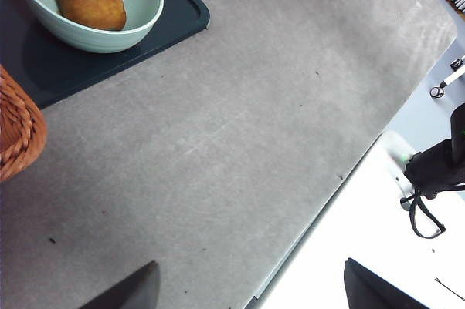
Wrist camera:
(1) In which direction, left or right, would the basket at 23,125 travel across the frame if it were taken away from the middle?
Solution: left
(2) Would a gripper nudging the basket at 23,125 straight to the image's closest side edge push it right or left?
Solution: left
